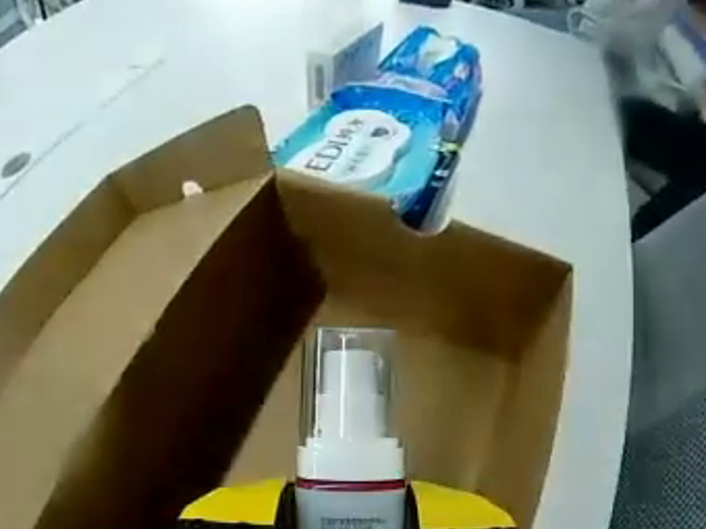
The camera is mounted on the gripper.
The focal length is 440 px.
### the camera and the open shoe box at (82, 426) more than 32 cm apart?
no

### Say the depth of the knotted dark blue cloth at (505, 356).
I don't see a knotted dark blue cloth.

